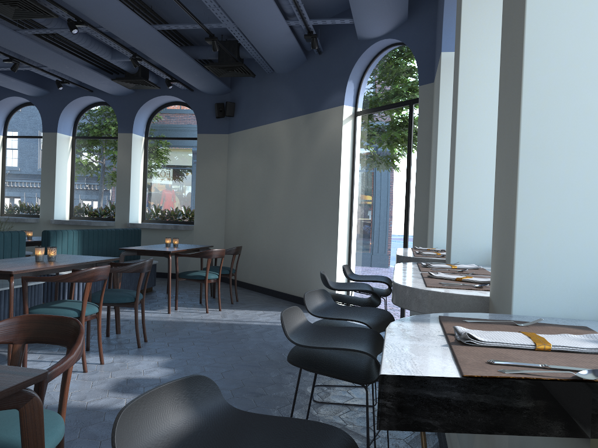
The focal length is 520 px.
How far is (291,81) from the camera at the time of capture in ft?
25.1

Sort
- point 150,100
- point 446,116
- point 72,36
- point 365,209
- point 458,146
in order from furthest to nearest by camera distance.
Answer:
point 150,100 > point 72,36 > point 365,209 > point 446,116 > point 458,146

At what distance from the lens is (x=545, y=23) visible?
127 centimetres

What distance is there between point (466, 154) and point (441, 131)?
1.65 metres

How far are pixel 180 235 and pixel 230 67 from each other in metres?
3.39

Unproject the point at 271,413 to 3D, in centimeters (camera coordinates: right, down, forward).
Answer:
(-17, 117, 320)

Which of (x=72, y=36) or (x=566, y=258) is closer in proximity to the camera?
(x=566, y=258)

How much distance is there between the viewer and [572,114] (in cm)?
126

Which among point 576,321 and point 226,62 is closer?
point 576,321

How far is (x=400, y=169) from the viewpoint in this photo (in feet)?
19.8

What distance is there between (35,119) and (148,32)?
5603mm

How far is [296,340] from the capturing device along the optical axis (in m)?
1.97

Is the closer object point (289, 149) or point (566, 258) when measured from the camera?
point (566, 258)

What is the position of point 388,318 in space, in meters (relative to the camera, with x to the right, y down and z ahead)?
(0.45, 0.48, 2.62)

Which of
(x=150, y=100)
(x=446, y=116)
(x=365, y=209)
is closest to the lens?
(x=446, y=116)

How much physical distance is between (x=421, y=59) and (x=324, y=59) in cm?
179

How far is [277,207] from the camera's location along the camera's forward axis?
7.88m

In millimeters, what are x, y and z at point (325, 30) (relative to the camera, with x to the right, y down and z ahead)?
(358, -2616, 6978)

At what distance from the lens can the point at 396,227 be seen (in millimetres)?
6061

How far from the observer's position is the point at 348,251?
22.1 ft

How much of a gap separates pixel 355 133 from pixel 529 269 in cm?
557

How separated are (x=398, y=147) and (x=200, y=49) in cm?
360

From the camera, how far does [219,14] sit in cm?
587
